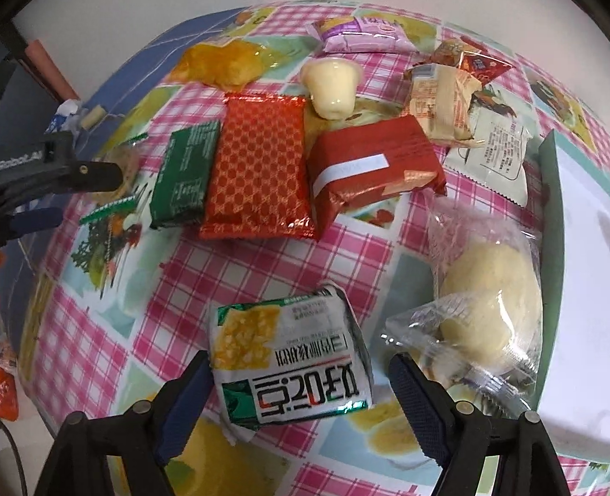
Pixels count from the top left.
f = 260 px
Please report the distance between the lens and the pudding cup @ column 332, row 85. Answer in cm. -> 15.4 cm
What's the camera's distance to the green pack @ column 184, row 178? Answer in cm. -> 14.0 cm
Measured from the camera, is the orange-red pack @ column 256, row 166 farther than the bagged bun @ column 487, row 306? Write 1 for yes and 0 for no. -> 1
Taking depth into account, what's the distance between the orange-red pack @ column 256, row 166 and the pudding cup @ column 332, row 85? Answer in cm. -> 8.0 cm
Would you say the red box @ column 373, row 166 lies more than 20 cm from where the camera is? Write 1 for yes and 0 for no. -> 0
